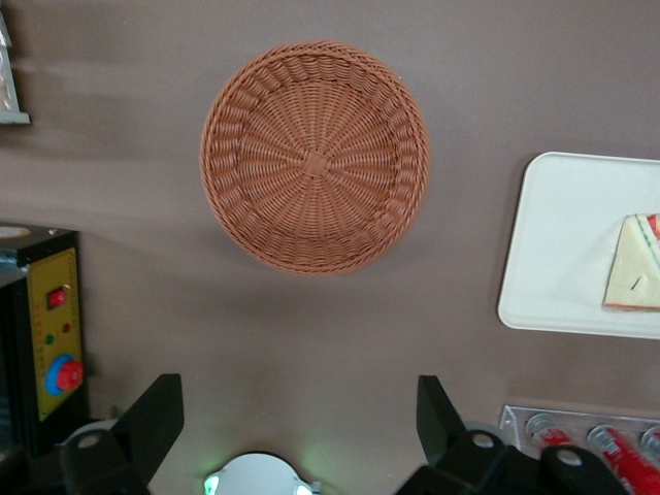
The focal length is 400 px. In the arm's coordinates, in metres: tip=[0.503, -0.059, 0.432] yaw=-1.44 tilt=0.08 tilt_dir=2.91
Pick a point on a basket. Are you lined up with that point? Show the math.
Basket: pixel (315, 157)
Where the gripper would land: (330, 220)
Offset right in the picture: about -0.019 m
Offset up in the picture: about 0.088 m
Picture right, in the arm's axes = (cos(yaw), sin(yaw)) = (cos(-1.44), sin(-1.44)) = (0.130, -0.991)
Picture up, in the arm's axes = (-sin(yaw), cos(yaw)) = (0.991, 0.130)
Move = offset right * picture right + offset up * picture up = -0.019 * (0.130, -0.991) + 0.088 * (0.991, 0.130) = (0.085, 0.030) m
New position = tip + move = (0.503, -0.059) + (0.085, 0.030) = (0.588, -0.029) m
Length of the move = sqrt(0.085^2 + 0.030^2) = 0.090 m
Lined up (within 0.02 m)? 0.090 >= 0.02, so no
